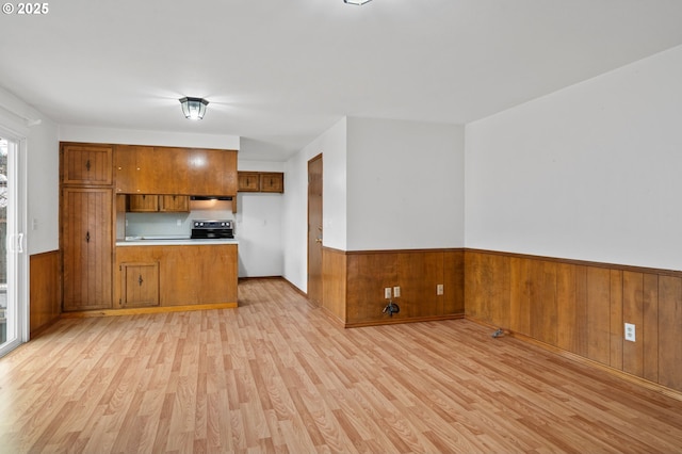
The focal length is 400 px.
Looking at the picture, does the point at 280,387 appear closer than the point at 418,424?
No

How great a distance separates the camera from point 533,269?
399cm

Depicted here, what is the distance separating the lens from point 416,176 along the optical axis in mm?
4863

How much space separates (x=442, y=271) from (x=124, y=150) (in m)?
4.43

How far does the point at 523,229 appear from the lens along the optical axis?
13.5 feet

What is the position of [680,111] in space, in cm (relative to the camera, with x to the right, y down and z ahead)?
(232, -79, 273)

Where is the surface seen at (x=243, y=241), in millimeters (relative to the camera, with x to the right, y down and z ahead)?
(-1973, 291, 8086)

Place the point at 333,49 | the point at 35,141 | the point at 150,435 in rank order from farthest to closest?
1. the point at 35,141
2. the point at 333,49
3. the point at 150,435

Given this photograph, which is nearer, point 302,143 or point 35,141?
point 35,141

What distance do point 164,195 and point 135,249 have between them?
98cm

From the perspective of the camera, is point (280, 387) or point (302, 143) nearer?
point (280, 387)

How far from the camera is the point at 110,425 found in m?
2.36

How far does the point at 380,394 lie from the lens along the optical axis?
280 centimetres

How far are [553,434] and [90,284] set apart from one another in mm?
5299

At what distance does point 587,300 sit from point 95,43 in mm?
4217

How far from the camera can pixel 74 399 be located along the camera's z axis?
8.90ft

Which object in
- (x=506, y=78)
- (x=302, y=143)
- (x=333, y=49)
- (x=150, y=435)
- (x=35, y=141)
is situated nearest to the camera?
(x=150, y=435)

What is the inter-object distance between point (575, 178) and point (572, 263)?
2.47ft

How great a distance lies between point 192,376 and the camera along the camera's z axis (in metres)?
3.12

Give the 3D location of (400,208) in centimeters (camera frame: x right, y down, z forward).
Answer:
(71, -22, 480)

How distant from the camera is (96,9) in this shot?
223cm

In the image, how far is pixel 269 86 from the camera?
3.56 meters

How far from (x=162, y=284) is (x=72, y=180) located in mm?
1718
